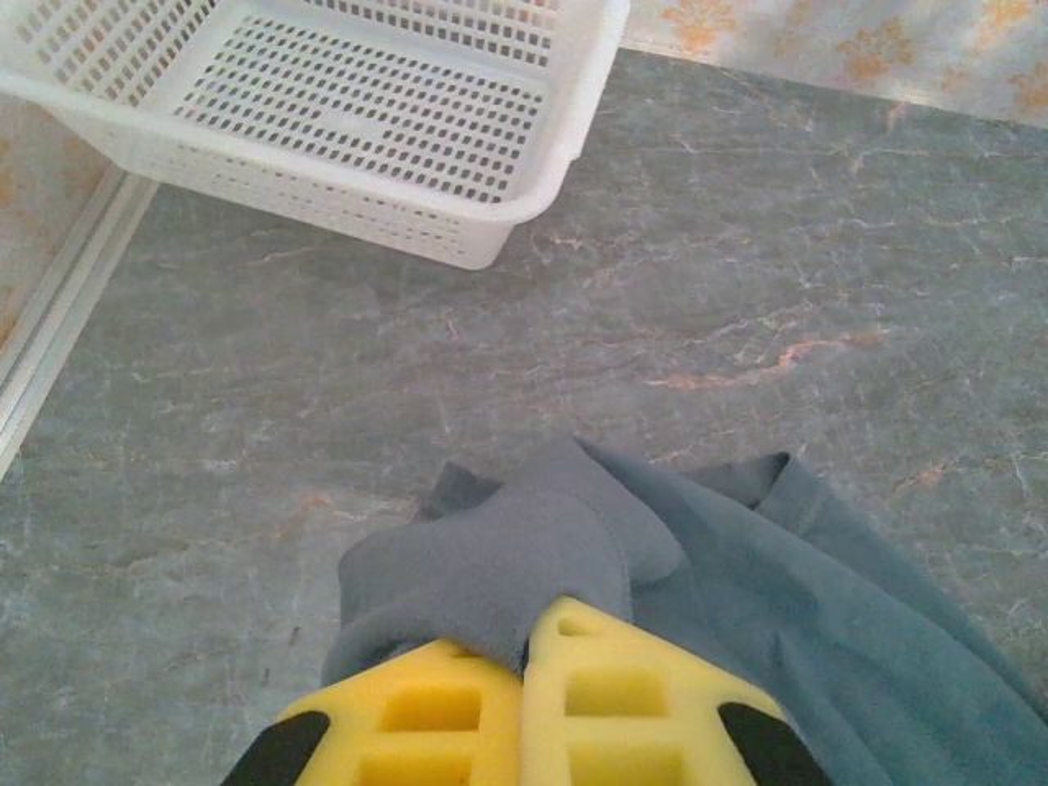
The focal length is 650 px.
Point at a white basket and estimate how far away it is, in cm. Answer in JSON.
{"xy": [416, 126], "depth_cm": 48.6}
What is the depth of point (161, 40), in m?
0.467
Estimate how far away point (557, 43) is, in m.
0.487
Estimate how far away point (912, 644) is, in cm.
34.4
